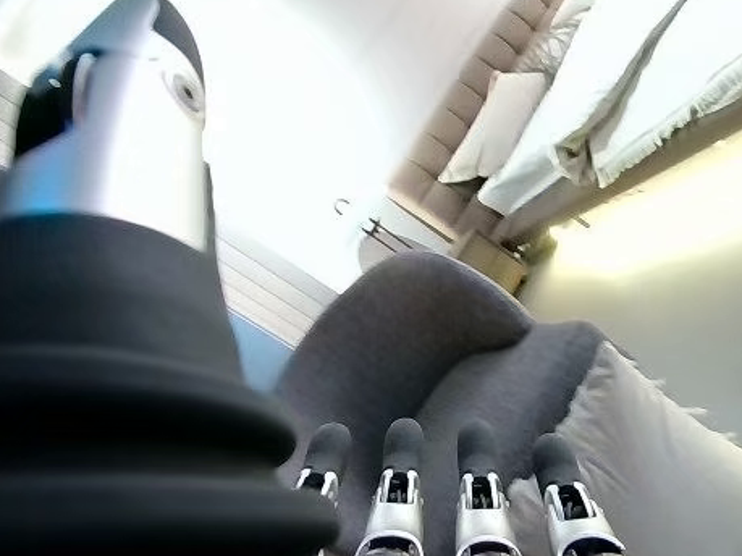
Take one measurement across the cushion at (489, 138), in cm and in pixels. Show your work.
Real size ≈ 64.0 cm
Edge pixels: (467, 180), (525, 72)
Size in pixels = √((525 - 467)² + (180 - 72)²) = 123 px
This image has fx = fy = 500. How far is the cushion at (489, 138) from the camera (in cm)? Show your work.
Distance from the camera = focal length × real size / size in pixels = 500 × 64.0 / 123 = 260.2 cm
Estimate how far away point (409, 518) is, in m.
0.119
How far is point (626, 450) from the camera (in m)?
0.764
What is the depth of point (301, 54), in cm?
252.7
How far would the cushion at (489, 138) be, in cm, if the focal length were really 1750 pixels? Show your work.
Distance from the camera = focal length × real size / size in pixels = 1750 × 64.0 / 123 = 910.6 cm
